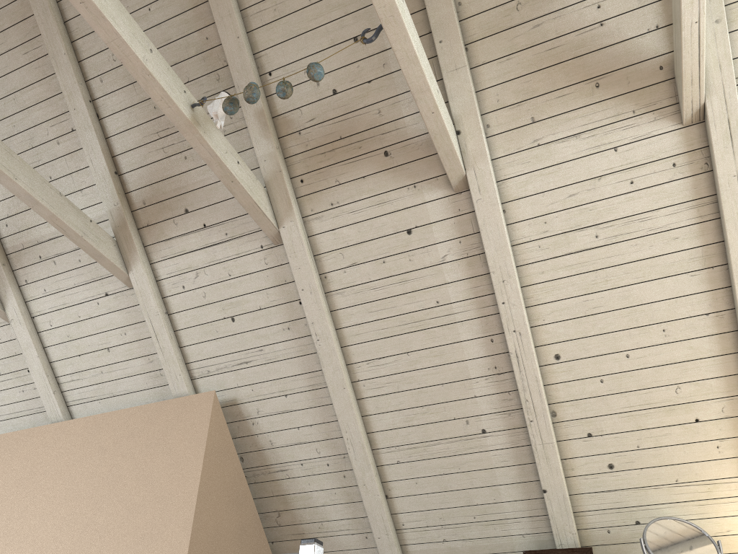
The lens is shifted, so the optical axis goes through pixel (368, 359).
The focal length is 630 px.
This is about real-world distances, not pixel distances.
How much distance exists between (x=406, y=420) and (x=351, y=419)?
18 cm

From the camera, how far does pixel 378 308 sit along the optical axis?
200cm

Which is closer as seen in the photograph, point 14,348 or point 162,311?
point 162,311

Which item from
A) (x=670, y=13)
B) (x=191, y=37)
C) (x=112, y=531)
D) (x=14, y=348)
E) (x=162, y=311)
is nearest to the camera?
(x=670, y=13)

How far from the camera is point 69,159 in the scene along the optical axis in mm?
2174

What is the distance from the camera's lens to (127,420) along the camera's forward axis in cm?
230

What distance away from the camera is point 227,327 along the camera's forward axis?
218cm

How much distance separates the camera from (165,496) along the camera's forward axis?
6.73 ft

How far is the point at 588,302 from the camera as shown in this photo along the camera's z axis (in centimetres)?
180

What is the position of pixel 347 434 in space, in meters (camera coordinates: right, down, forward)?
(-0.07, 0.25, 2.11)

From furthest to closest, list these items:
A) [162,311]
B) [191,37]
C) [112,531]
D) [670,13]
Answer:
1. [162,311]
2. [112,531]
3. [191,37]
4. [670,13]

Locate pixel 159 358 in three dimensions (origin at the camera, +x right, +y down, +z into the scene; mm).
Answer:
(-744, -5, 2251)

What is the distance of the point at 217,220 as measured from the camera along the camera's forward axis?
207cm

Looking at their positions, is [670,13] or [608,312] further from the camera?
[608,312]

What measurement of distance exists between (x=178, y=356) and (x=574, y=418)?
1351mm

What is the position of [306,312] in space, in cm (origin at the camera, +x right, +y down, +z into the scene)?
(-20, -15, 203)

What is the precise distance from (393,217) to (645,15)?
81 centimetres

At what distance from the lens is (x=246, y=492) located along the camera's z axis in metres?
2.25

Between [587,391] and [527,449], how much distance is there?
10.4 inches

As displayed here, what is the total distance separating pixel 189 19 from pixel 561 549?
194 cm

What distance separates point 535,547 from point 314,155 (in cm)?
143

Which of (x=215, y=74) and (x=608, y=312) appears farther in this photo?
(x=215, y=74)

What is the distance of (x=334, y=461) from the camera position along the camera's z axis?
2.20 m
